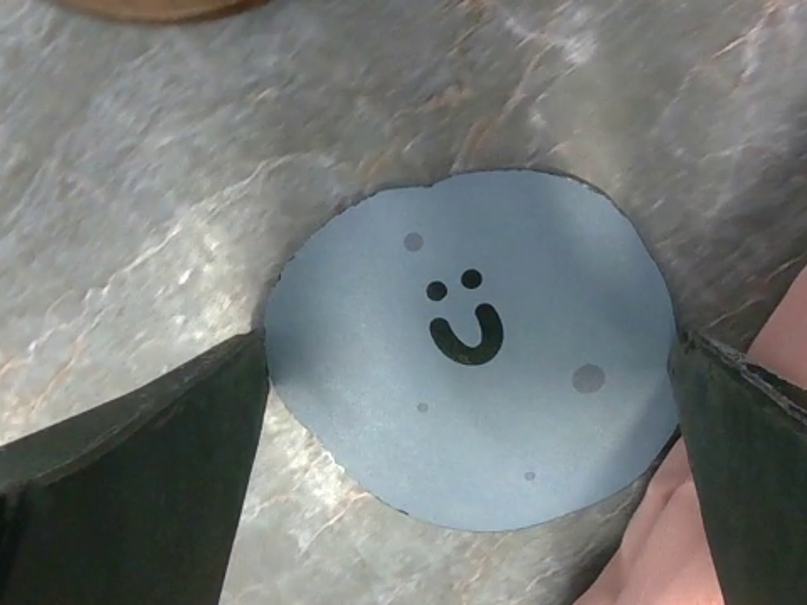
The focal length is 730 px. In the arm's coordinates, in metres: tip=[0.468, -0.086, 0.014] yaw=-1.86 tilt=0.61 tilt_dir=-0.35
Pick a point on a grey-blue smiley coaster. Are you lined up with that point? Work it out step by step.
Grey-blue smiley coaster: at (471, 328)
Spot straight below the gripper: (467, 341)
Offset right in the image ≈ 0.001 m
Offset up in the image ≈ 0.002 m
Image right, in the arm's axes = (cos(yaw), sin(yaw)) = (cos(-1.86), sin(-1.86)) = (-0.285, -0.958)
Image up, in the arm's axes = (-sin(yaw), cos(yaw)) = (0.958, -0.285)
Move = offset right * image right + offset up * image up = 0.001 * (-0.285, -0.958) + 0.002 * (0.958, -0.285) = (0.002, -0.002) m
New position = tip + move = (0.468, -0.086) + (0.002, -0.002) = (0.470, -0.088) m
Distance to move = sqrt(0.002^2 + (-0.002)^2) = 0.003 m
Lined up (within 0.02 m)? 0.003 < 0.02, so yes
